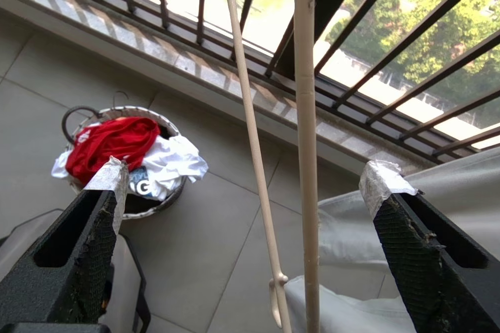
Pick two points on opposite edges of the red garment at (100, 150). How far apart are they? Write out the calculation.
Actual size ≈ 27.4 cm
Edges: (66, 161), (158, 134)
Size in pixels = √((158 - 66)² + (161 - 134)²) = 96 px
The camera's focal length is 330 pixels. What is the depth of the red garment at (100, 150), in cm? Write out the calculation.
Depth = focal length × actual size / size in pixels = 330 × 27.4 / 96 = 94.2 cm
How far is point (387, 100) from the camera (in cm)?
103.9
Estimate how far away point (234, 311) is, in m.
1.312
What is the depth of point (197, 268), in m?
1.320
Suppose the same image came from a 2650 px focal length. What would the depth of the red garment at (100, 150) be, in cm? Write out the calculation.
Depth = focal length × actual size / size in pixels = 2650 × 27.4 / 96 = 756.4 cm
